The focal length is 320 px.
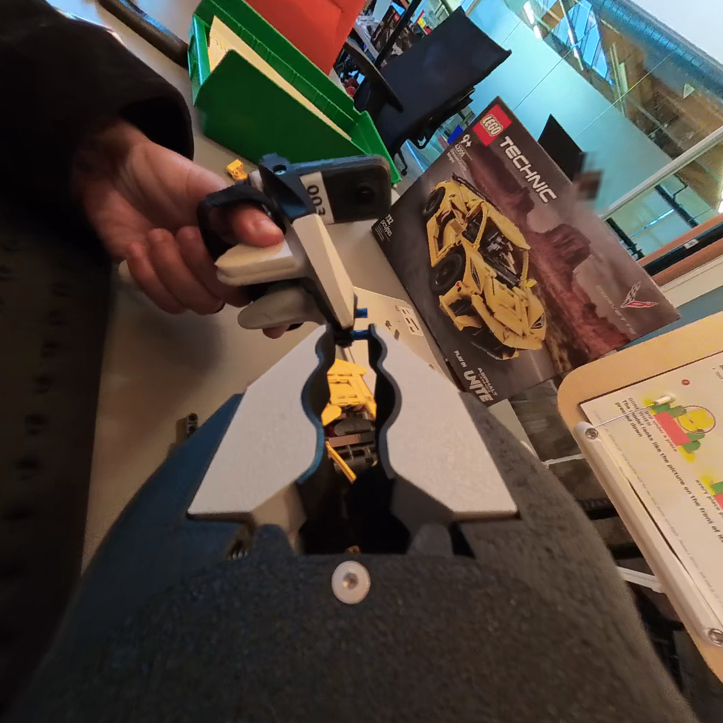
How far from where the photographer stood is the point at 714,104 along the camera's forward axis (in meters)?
2.999

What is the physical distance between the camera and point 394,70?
48.92 inches

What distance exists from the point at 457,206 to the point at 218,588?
554 millimetres

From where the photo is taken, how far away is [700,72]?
2908 millimetres

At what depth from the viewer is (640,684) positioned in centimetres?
4.3

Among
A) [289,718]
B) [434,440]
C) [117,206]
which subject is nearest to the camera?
[289,718]

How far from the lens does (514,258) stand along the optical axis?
456 mm

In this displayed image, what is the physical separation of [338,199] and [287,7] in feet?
2.715

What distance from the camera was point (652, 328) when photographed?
0.377m

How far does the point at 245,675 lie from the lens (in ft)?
0.131

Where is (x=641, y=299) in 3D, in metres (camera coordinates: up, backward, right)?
(0.073, -0.381, 0.330)

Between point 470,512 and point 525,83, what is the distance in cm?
553.0

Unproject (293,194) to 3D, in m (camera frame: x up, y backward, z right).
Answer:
(0.087, -0.165, -0.036)

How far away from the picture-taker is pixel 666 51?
3.095 metres

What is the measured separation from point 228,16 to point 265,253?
0.537 metres

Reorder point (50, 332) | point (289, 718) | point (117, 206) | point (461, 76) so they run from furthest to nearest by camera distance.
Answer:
point (461, 76) → point (117, 206) → point (50, 332) → point (289, 718)

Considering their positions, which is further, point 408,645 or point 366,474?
point 366,474

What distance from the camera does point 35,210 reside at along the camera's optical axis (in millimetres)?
199

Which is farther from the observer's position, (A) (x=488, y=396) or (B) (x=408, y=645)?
(A) (x=488, y=396)

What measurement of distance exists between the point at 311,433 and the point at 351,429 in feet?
0.580

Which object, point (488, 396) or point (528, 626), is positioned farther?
point (488, 396)

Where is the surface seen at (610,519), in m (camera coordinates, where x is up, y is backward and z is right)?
(-1.183, -2.383, 1.857)

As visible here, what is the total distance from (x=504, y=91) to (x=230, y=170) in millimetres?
5216
